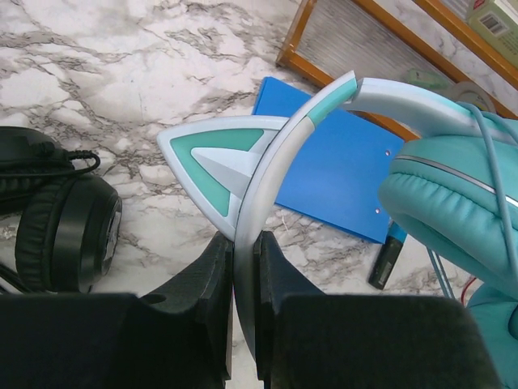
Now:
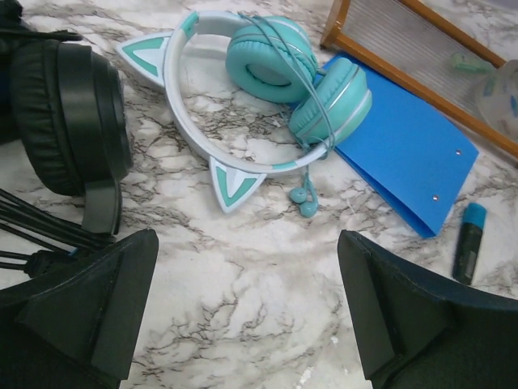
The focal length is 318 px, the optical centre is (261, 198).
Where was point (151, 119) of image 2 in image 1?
[106, 149]
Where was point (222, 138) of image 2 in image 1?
hidden
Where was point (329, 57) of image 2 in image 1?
[283, 74]
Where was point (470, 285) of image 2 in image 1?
[383, 289]
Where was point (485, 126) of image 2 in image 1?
hidden
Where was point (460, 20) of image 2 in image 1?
[428, 25]
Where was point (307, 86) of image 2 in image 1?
hidden
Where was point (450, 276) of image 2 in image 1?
[367, 282]
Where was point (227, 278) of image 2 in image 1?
hidden
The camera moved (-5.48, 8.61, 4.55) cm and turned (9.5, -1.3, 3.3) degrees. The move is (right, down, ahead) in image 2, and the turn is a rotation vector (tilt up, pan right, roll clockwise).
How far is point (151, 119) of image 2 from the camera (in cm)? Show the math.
In image 1: (106, 149)
Lens distortion: small
Without the rotation = (106, 149) rotated by (-9.5, 1.3, -3.3) degrees = (115, 211)
Parallax in y = 211 − 119 = 92 px
Pixels from centre = 211 − 198 = 13 px
Depth = (focal length × move down − pixels from centre × move ahead) ÷ parallax = (318 × 8.61 − 13 × 4.55) ÷ 92 = (2737.98 − 59.15) ÷ 92 = 2678.83 ÷ 92 = 29.1 cm
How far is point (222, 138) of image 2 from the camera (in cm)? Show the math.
In image 1: hidden, so can't triangulate
Estimated depth ≈ 31.4 cm
